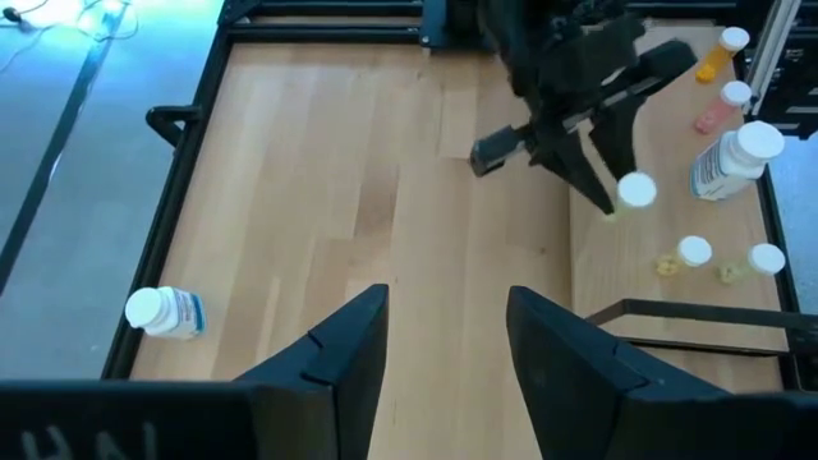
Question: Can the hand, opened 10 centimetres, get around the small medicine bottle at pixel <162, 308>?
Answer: yes

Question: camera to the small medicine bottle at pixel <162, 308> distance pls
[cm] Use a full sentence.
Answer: From the lens, the small medicine bottle at pixel <162, 308> is about 42.5 centimetres away.

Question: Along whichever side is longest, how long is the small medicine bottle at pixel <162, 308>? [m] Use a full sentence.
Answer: The true length of the small medicine bottle at pixel <162, 308>, not its pixel size, is 0.082 metres.

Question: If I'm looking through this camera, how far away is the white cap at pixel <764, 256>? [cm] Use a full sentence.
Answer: The estimated depth of the white cap at pixel <764, 256> from the camera is 36.3 centimetres.

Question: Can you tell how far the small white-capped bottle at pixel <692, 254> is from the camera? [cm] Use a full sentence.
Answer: The z-distance from the camera to the small white-capped bottle at pixel <692, 254> is 37.0 centimetres.

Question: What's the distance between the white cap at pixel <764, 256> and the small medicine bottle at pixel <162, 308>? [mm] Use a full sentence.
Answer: Measured point to point, the white cap at pixel <764, 256> and the small medicine bottle at pixel <162, 308> are 578 millimetres apart.

